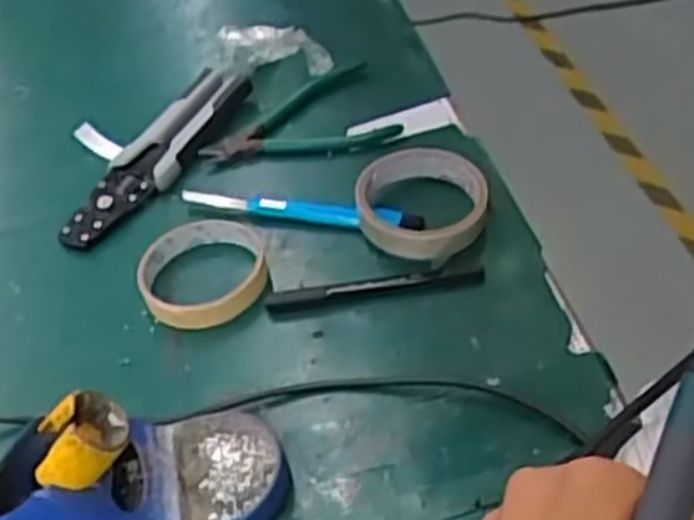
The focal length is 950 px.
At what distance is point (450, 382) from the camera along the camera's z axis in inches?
21.46

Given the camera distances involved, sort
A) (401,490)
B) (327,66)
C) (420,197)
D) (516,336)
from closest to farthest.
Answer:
(401,490) → (516,336) → (420,197) → (327,66)

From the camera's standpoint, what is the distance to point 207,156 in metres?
0.715

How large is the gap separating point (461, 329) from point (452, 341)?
0.41 inches

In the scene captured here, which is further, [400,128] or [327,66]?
[327,66]

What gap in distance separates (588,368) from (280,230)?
22.8 centimetres

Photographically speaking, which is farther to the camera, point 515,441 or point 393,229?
point 393,229

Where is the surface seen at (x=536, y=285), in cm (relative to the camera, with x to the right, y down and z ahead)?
(11.7, 1.6, 58.5)

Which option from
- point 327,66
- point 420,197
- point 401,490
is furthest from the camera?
point 327,66

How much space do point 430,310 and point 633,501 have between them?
1.102 feet

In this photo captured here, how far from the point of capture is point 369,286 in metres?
0.598

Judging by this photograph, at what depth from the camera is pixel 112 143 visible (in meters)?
0.732

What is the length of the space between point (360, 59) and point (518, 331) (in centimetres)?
31.3

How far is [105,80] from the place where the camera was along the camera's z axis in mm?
763

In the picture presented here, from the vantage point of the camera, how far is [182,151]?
2.336 ft

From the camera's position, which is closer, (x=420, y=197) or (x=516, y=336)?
(x=516, y=336)

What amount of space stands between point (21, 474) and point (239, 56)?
41.3 cm

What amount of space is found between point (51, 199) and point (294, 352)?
0.247 metres

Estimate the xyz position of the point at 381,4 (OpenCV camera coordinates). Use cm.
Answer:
(3.0, -22.3, 83.0)

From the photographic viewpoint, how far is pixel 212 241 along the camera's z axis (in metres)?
0.652

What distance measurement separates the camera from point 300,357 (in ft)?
1.893

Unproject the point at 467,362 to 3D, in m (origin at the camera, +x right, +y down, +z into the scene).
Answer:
(0.071, 0.060, 0.556)

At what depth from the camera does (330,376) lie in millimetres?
563
